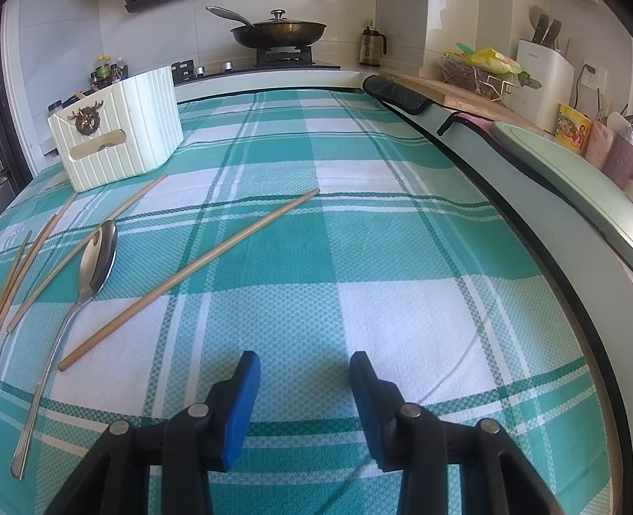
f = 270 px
| closer to viewer the surface at [434, 93] vs the surface at [99, 133] | the surface at [99, 133] |
| closer one (the surface at [194, 320], the surface at [412, 384]) | the surface at [412, 384] |
| camera depth of the surface at [261, 470] | 3.3 inches |
| the surface at [427, 197]/the surface at [355, 369] closer to camera | the surface at [355, 369] |
